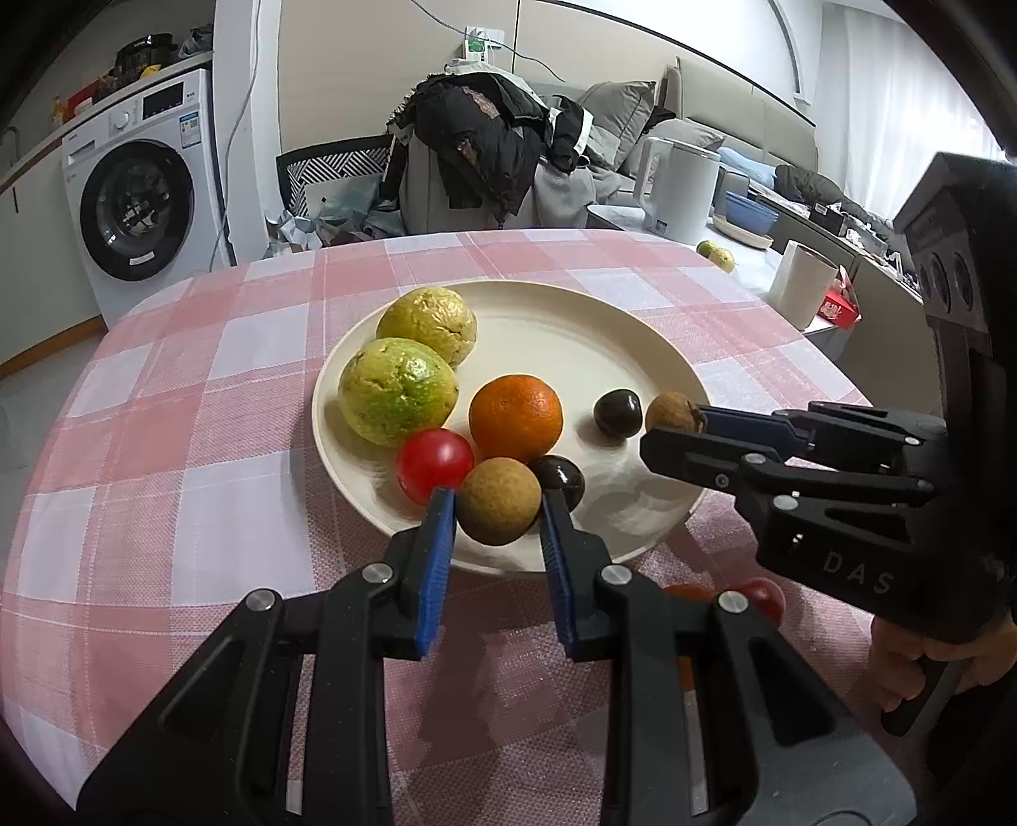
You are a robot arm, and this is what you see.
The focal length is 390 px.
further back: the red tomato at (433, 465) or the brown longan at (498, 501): The red tomato.
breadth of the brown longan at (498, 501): 2.5 centimeters.
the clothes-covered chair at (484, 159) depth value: 85.9 centimeters.
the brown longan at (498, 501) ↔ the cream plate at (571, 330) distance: 16.8 centimeters.
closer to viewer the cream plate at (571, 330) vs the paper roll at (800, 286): The cream plate.
